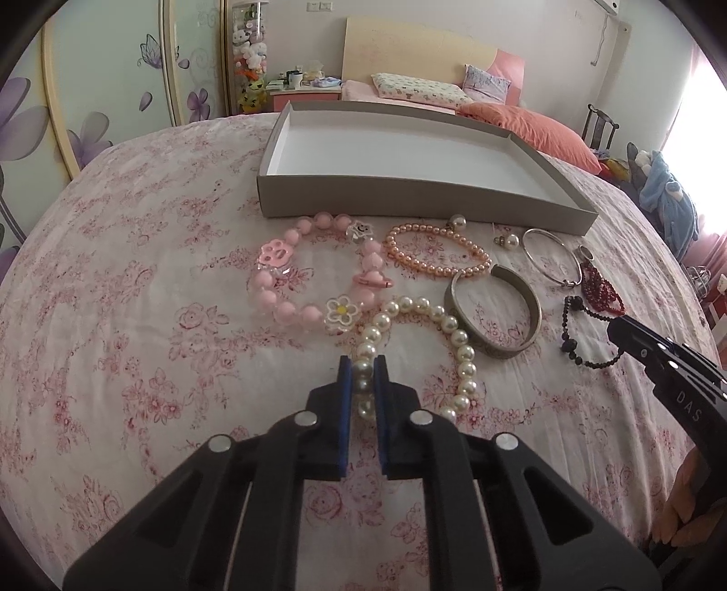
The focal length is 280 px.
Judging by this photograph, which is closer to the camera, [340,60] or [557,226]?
[557,226]

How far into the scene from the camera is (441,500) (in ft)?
0.15

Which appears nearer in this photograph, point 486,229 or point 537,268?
point 537,268

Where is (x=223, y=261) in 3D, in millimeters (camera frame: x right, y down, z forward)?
(-87, -22, 159)

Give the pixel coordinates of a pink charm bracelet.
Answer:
(282, 309)

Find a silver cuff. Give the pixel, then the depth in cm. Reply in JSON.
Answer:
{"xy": [523, 337], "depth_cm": 15.0}

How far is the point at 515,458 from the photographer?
0.174 feet

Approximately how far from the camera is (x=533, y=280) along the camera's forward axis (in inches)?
7.11

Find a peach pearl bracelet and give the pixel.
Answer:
[432, 264]

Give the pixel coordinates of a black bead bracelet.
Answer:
[568,328]

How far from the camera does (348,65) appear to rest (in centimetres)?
148.5

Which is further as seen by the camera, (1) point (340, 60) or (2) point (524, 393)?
(1) point (340, 60)

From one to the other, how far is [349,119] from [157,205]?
24.5cm

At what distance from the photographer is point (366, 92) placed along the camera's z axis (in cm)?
141.7

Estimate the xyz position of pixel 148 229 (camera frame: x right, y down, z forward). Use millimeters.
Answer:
(-171, -54, 171)

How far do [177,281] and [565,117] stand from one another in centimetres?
330.7

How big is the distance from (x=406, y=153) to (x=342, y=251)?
16.8cm

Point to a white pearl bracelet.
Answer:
[455,332]

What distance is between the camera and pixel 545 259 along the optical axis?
0.20 m

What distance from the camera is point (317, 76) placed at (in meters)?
1.49

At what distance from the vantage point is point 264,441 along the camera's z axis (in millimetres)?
62

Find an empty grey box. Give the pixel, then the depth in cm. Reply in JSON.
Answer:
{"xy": [409, 200], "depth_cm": 18.6}

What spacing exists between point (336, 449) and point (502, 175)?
32.7cm
